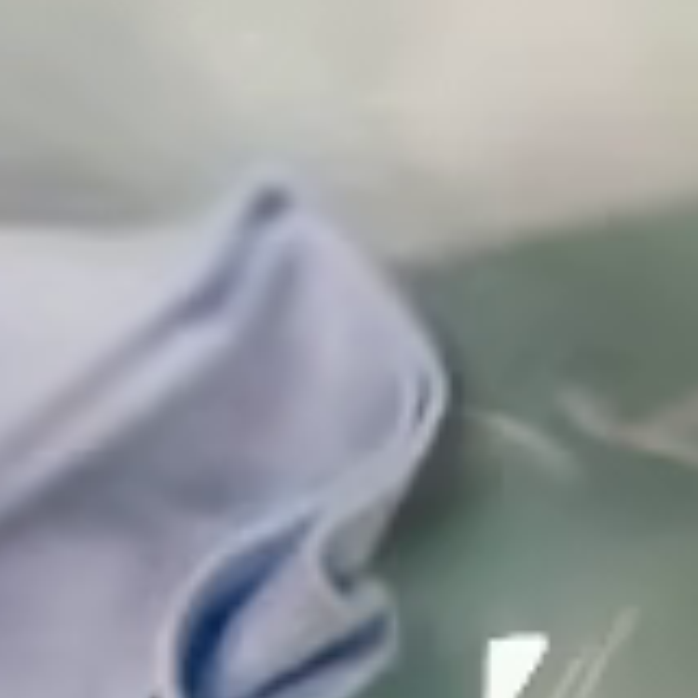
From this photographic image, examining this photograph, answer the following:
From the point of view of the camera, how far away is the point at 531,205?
14.9cm

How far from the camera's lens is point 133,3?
15.9 centimetres

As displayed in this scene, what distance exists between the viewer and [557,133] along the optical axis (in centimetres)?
14.5

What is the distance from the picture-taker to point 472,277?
0.513ft

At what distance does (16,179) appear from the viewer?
175 millimetres

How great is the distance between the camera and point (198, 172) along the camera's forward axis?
0.163m
